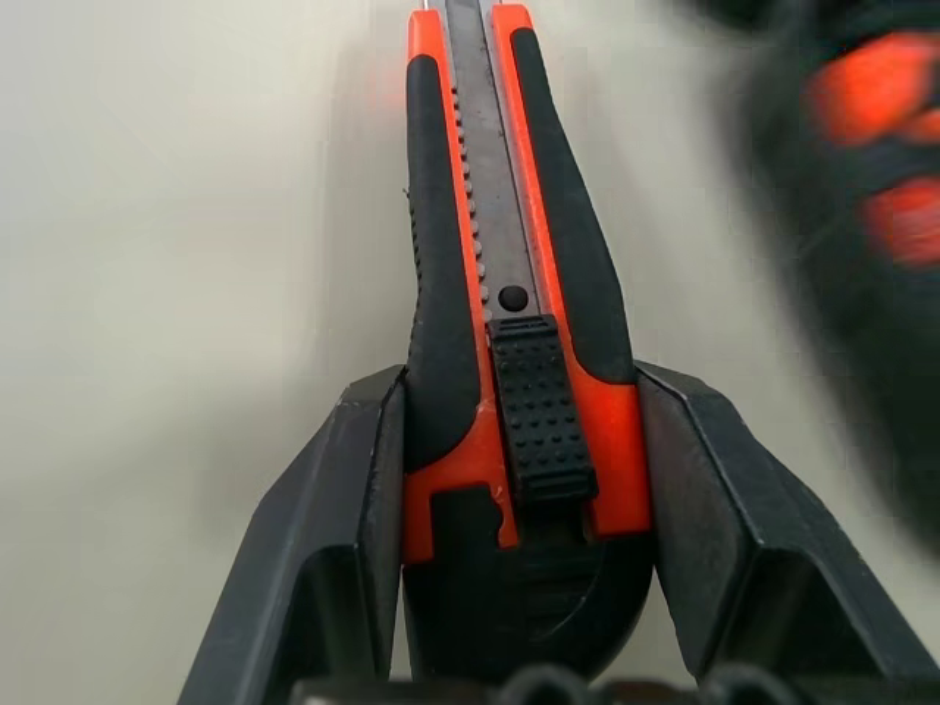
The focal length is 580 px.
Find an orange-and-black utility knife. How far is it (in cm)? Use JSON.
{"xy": [526, 547], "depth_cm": 8.3}
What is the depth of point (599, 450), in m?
0.087
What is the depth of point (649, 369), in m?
0.091
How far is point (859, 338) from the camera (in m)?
0.114
